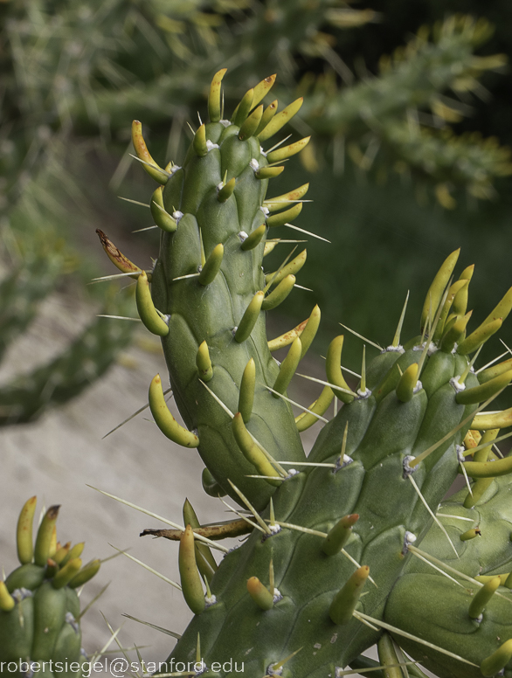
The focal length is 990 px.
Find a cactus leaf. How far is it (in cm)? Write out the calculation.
Location: (190, 572)
Endpoints: (186, 526), (196, 613)
Size in the image = sqrt((196 - 186)^2 + (613 - 526)^2) = 88 px
Actual size ≈ 3.0 cm
Distance = focal length * actual size / size in the image = 990 * 3.0 / 88 = 33.8 cm
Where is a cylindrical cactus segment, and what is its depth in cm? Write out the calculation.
Location: (221, 289)
Endpoints: (217, 72), (231, 495)
Size in the image = sqrt((231 - 217)^2 + (495 - 72)^2) = 423 px
Actual size ≈ 15.9 cm
Distance = focal length * actual size / size in the image = 990 * 15.9 / 423 = 37.2 cm
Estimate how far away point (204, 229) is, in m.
0.375
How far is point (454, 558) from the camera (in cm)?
35.9
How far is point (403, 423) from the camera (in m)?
0.339
